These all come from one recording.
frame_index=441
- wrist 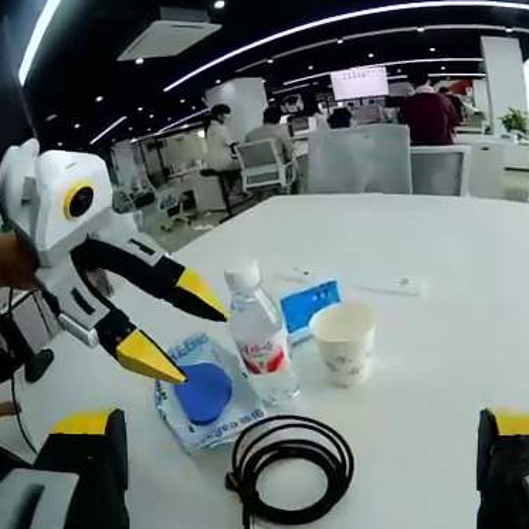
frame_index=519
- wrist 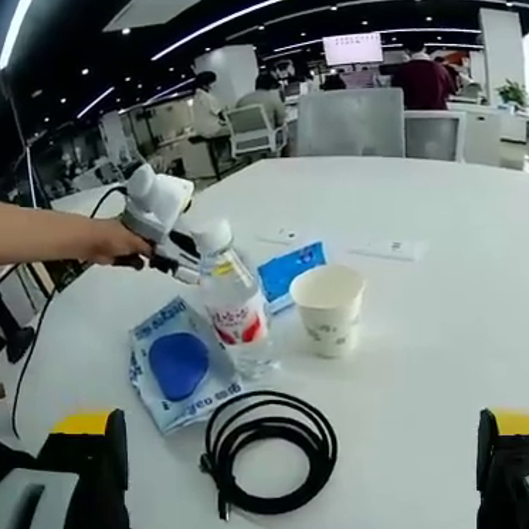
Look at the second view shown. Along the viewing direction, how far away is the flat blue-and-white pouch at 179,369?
about 34.1 cm
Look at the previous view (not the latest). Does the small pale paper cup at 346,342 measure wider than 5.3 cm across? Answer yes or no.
yes
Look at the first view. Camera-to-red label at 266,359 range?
about 30.5 cm
